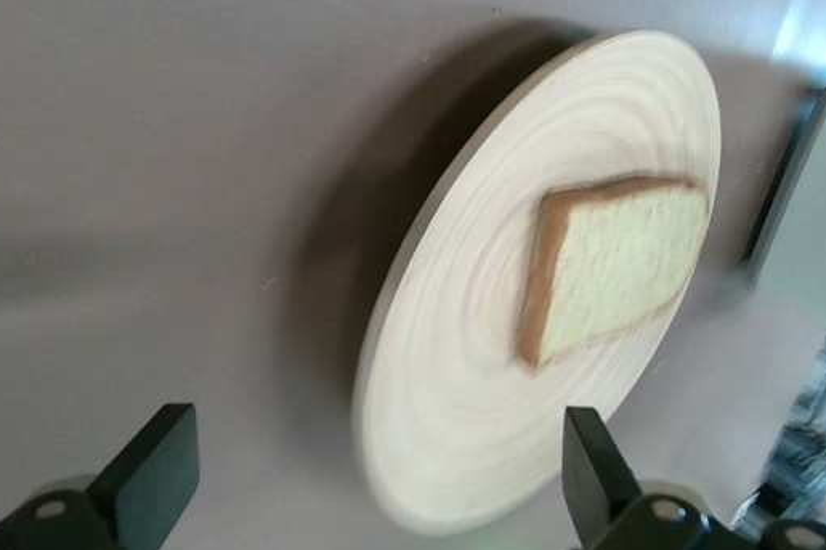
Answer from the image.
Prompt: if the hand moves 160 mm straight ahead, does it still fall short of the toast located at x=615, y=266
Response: yes

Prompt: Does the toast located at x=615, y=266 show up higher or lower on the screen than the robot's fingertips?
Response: higher

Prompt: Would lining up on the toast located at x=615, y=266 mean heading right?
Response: yes

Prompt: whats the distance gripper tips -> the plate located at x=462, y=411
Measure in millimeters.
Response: approx. 198 mm

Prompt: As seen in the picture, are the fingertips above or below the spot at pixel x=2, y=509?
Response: above

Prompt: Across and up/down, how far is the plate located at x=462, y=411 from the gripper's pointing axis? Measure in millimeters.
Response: 35 mm to the right, 70 mm down

